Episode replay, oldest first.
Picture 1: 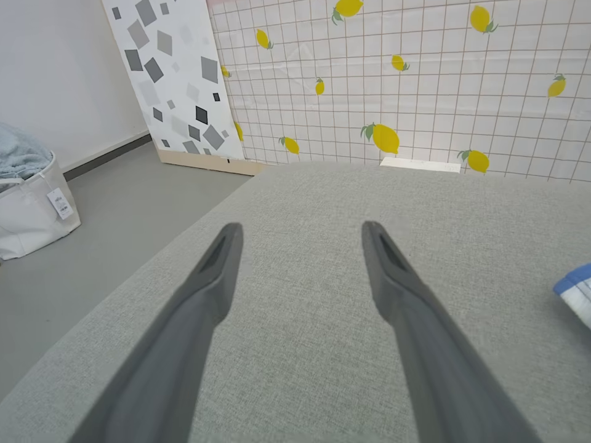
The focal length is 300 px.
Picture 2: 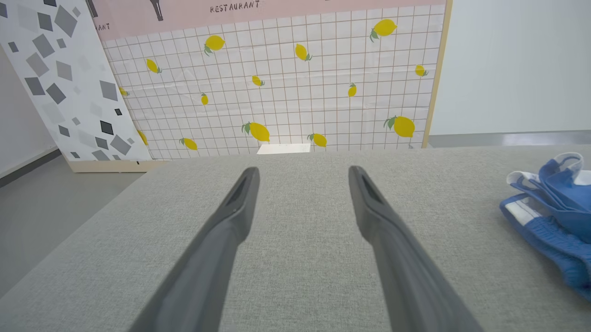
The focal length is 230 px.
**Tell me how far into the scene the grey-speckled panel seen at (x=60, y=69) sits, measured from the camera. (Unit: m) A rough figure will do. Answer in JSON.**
{"result_m": 0.95}

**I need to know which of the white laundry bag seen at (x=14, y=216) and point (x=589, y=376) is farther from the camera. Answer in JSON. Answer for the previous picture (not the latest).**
{"result": "white laundry bag seen at (x=14, y=216)"}

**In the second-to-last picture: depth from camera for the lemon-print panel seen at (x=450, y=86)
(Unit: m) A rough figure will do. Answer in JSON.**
{"result_m": 0.78}

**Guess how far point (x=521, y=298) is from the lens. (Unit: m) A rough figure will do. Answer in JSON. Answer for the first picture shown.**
{"result_m": 0.23}

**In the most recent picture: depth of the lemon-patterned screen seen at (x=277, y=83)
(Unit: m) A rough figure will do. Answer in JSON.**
{"result_m": 0.88}

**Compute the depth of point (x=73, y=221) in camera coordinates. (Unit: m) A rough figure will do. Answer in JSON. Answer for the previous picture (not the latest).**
{"result_m": 1.22}

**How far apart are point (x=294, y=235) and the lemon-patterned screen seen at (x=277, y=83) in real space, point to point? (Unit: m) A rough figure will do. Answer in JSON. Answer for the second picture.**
{"result_m": 0.73}

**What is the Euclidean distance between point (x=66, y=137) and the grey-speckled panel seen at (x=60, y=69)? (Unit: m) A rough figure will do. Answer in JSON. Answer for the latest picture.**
{"result_m": 0.39}

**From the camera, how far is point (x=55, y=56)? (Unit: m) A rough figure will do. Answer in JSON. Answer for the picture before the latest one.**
{"result_m": 1.32}

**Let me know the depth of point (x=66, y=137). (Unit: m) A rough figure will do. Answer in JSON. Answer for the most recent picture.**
{"result_m": 1.15}

